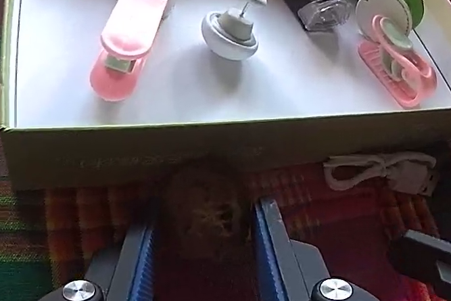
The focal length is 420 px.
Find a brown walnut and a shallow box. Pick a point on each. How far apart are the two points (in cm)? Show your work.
Brown walnut: pixel (204, 217), depth ~ 11.3 cm
Shallow box: pixel (136, 159), depth ~ 11.9 cm
Offset across the image ~ 2.5 cm
Depth offset = 11.9 - 11.3 = 0.6 cm
Distance = sqrt(offset across the image**2 + depth offset**2) = sqrt(2.5**2 + 0.6**2) = 2.6 cm
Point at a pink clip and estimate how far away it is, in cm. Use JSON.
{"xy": [126, 44], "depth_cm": 13.4}
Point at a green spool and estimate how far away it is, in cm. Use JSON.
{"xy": [393, 7], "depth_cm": 20.3}
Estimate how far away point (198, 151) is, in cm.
12.3
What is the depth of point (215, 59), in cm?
17.8
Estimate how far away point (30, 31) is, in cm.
15.6
